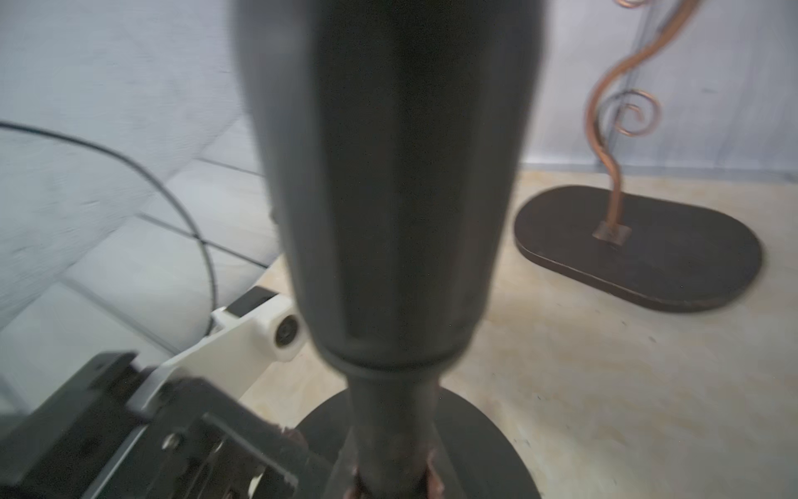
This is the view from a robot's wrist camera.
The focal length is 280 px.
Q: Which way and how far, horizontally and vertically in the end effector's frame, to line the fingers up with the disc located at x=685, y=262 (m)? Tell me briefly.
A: You'd move 0.272 metres to the right and 0.026 metres down.
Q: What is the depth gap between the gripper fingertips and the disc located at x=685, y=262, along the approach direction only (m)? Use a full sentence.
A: The remaining forward travel before the fingers are even with the disc located at x=685, y=262 is 0.176 metres.
